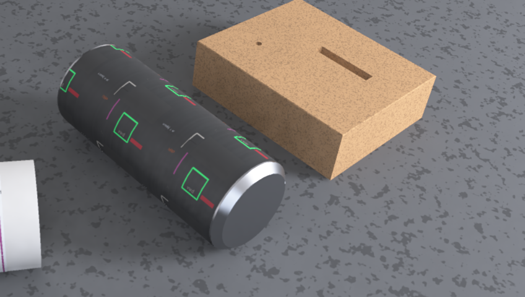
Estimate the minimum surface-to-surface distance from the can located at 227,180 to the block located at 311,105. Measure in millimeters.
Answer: 47
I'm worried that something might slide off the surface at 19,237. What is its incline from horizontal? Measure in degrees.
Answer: 68
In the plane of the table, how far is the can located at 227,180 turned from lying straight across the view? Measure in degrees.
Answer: 44
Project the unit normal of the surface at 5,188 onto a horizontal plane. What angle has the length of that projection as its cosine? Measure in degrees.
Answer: 74
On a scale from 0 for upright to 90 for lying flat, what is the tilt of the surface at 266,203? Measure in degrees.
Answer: 0
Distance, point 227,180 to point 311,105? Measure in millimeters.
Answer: 103
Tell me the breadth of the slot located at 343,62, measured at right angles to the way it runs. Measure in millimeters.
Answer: 8
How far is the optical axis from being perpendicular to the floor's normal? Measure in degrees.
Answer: 39
